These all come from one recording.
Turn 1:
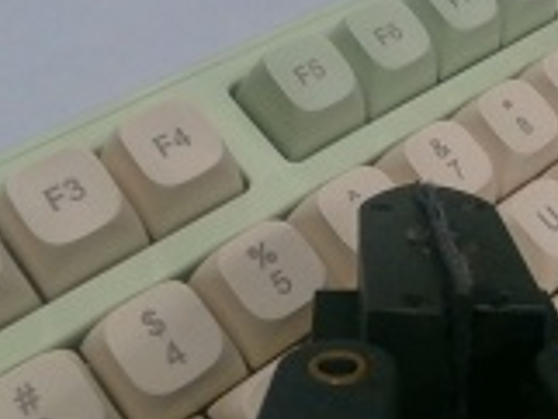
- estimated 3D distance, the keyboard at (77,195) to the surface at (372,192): 4.6 cm
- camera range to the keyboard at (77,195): 11.4 cm
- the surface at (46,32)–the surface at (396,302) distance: 14.1 cm
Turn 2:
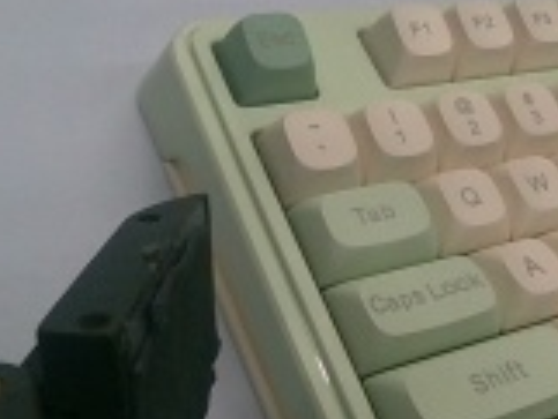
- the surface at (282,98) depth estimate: 16.6 cm
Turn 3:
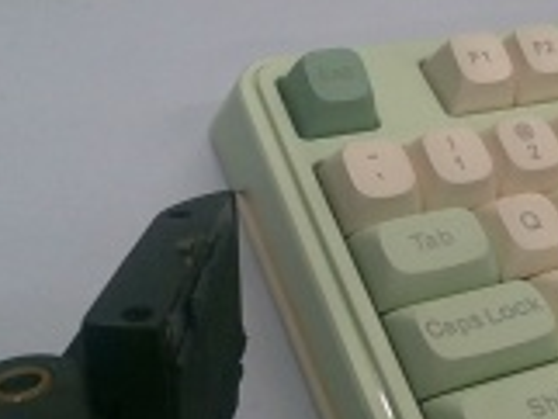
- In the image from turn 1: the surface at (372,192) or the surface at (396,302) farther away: The surface at (372,192)
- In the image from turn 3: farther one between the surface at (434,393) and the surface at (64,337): The surface at (64,337)
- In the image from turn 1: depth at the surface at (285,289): 11.2 cm
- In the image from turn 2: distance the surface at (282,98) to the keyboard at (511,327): 6.8 cm
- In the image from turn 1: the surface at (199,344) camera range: 10.6 cm
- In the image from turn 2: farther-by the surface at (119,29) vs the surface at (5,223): 4.7 cm
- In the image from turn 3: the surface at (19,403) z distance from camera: 6.9 cm
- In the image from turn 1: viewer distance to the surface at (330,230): 11.8 cm
